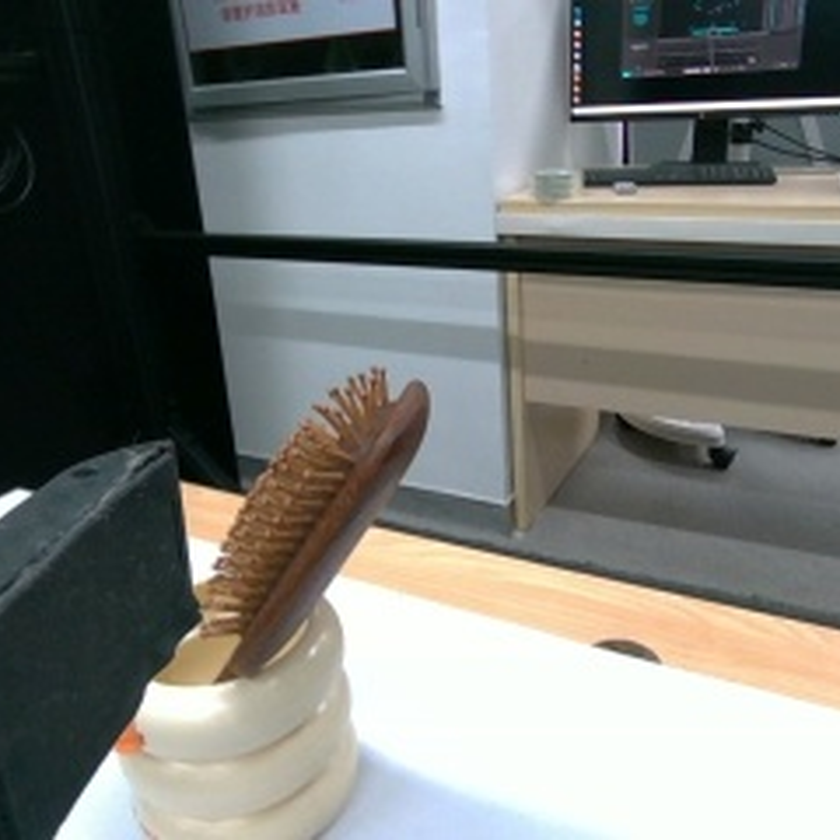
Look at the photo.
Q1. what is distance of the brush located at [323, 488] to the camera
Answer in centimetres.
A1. I'd estimate 26.1 centimetres.

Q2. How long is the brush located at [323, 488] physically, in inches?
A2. That's around 4.3 inches.

